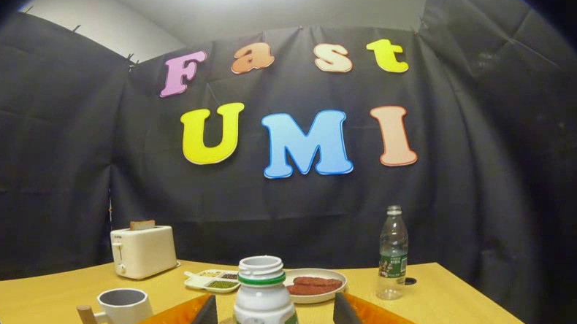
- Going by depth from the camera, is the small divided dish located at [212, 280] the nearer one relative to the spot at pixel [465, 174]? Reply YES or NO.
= YES.
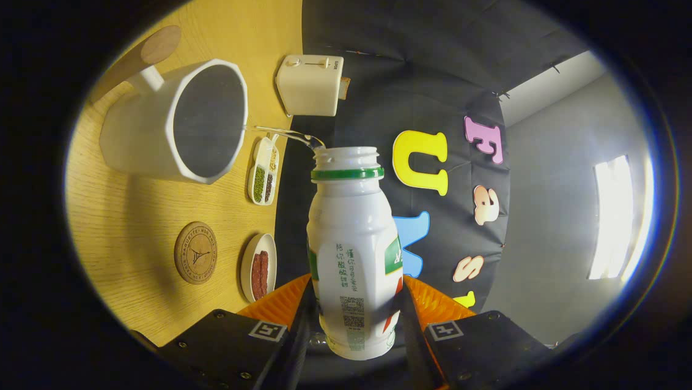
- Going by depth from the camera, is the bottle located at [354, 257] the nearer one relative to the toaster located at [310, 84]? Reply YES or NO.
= YES.
